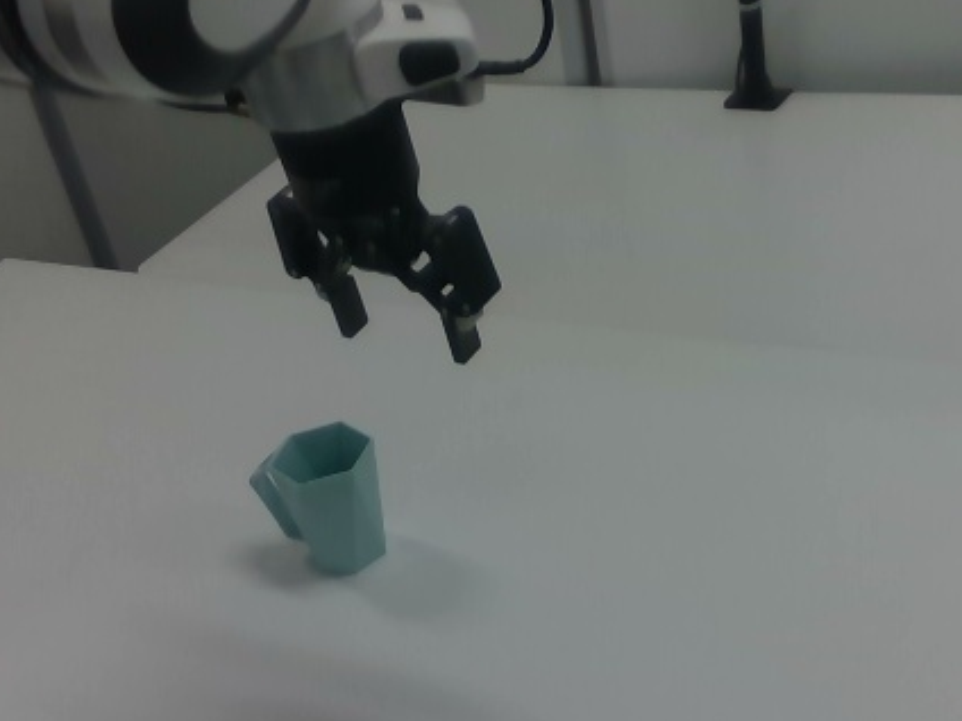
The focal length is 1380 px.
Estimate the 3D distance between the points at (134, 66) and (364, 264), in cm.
22.8
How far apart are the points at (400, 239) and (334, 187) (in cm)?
5.3
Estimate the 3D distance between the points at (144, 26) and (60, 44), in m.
0.053
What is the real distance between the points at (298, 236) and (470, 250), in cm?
12.9
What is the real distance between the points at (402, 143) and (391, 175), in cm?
1.9
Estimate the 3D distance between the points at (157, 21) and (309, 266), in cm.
26.8
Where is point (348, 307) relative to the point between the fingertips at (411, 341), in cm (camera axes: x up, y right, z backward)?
2.2, -4.1, -0.9
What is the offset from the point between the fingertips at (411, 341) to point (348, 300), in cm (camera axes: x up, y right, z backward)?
2.6, -4.1, -0.8
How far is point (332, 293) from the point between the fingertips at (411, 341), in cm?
5.7
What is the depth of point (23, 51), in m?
0.647
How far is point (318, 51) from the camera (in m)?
0.698
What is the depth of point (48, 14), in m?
0.618
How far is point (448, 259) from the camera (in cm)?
77.3
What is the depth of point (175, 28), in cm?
60.5
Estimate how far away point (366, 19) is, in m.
0.708
